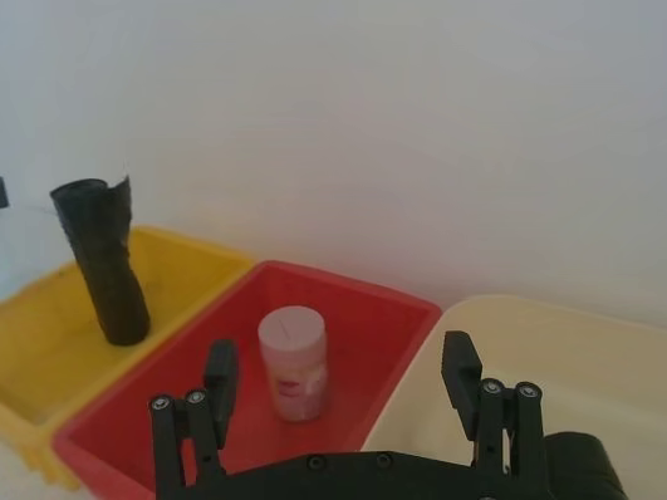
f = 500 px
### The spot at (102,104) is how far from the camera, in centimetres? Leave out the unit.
58.1

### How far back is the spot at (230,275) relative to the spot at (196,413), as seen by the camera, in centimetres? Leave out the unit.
32.1

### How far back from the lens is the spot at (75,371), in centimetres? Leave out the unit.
44.4

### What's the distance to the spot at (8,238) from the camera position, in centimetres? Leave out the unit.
65.9

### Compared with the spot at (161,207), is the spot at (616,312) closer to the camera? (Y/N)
Y.

